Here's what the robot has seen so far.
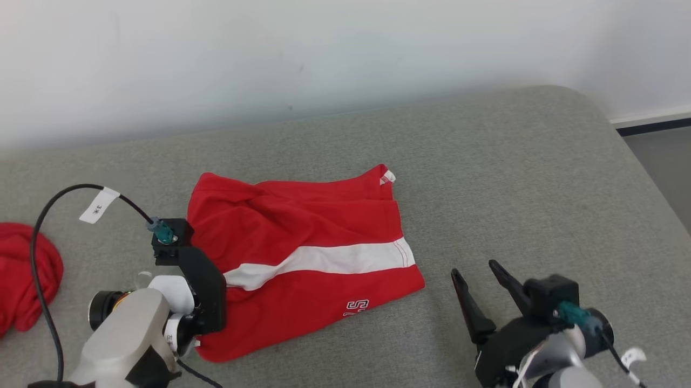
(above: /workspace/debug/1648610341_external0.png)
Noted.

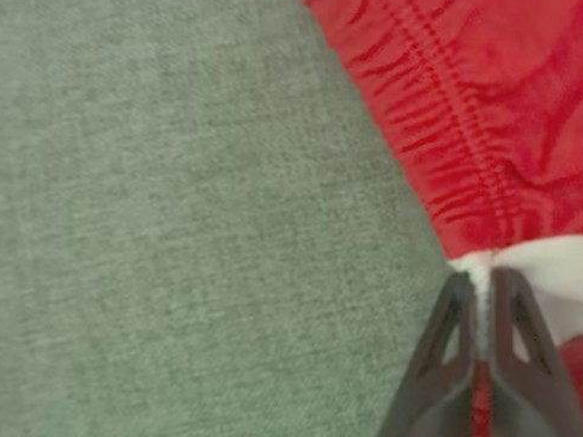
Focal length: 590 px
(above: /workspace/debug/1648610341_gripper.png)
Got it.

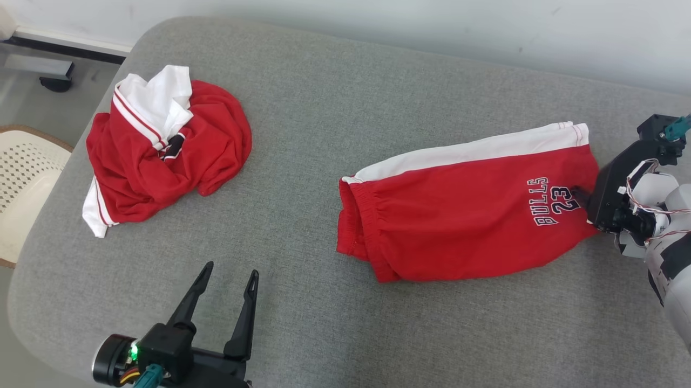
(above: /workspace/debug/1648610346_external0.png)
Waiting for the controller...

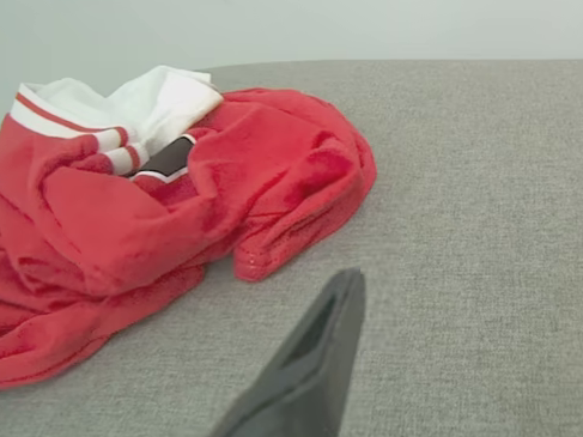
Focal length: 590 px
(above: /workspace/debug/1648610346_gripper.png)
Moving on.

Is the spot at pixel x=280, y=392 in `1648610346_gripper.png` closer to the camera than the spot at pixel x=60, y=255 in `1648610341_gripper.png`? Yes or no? Yes
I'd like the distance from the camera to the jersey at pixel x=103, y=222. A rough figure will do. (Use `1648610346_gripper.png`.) About 9 inches
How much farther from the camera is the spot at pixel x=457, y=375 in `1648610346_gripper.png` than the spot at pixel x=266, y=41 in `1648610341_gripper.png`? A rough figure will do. 3 inches
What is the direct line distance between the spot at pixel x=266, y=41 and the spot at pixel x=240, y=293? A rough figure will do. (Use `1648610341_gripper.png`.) About 2 inches
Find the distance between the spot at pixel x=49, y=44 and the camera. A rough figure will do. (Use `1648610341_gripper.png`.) About 5 inches
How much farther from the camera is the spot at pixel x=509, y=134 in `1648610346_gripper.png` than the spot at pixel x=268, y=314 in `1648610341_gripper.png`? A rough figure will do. 8 inches
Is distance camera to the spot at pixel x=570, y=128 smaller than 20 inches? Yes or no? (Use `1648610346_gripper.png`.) Yes
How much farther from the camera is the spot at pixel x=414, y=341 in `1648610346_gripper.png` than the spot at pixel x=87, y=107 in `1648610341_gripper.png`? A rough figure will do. 3 inches
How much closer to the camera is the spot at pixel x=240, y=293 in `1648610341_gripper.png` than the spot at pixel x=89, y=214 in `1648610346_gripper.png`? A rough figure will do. 5 inches
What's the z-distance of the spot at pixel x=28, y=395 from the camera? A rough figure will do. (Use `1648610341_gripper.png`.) About 5 inches
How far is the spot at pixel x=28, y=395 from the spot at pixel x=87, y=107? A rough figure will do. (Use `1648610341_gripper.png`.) About 2 inches
